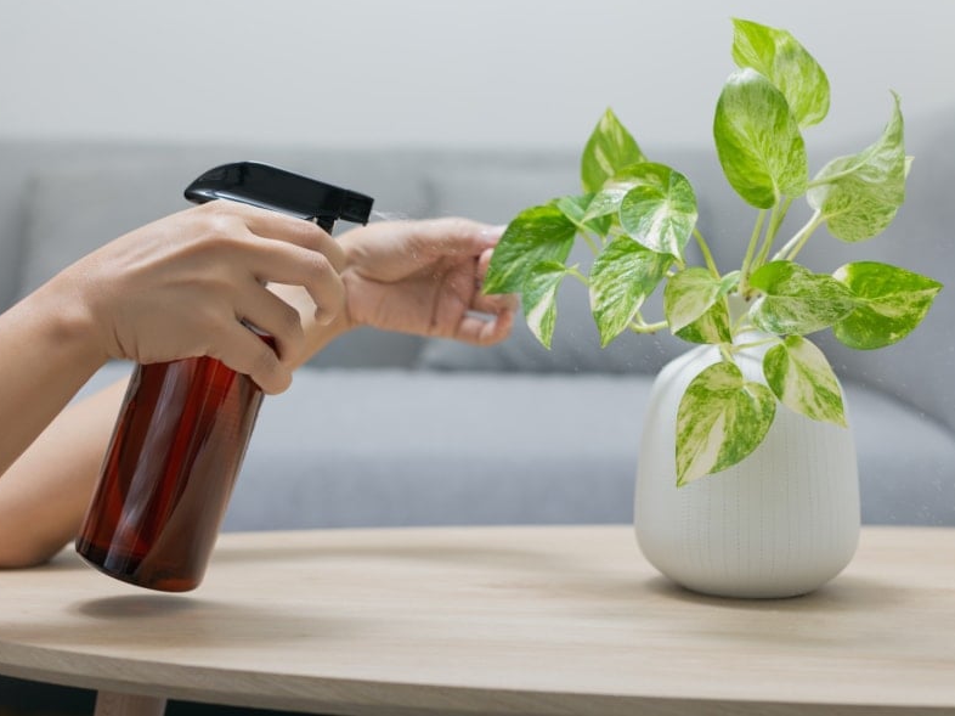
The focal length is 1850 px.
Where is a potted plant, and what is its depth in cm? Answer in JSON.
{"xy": [742, 321], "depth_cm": 98.9}
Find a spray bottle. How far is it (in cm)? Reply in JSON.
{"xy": [190, 422], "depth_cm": 93.8}
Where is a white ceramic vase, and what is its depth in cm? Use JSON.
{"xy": [746, 500], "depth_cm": 97.6}
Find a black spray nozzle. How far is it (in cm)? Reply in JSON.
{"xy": [282, 193], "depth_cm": 94.3}
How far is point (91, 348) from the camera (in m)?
0.924
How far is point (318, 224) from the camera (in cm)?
95.1
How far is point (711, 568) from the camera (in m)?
0.982
